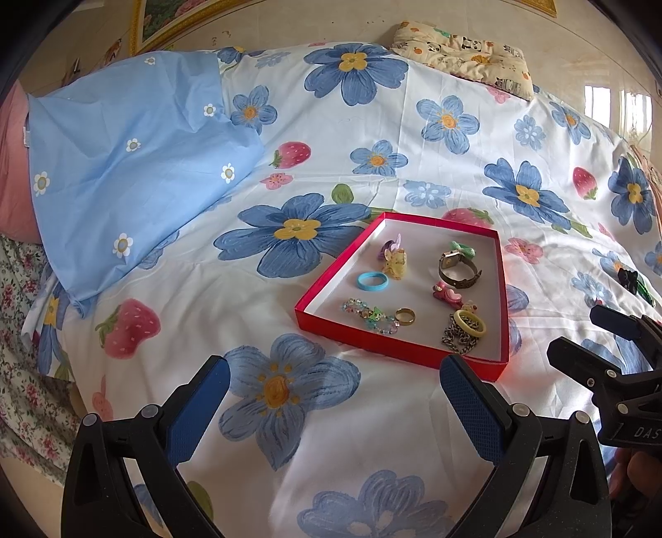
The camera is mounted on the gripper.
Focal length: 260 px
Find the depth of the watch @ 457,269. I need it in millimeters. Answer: roughly 332 millimeters
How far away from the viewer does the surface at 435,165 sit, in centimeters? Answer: roughly 58.2 centimeters
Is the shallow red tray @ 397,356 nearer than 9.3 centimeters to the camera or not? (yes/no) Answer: no
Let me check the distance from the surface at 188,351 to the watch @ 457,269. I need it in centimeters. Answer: roughly 36.1 centimeters
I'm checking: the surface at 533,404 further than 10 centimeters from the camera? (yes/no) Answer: yes
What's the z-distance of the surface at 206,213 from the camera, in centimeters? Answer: roughly 49.9 centimeters
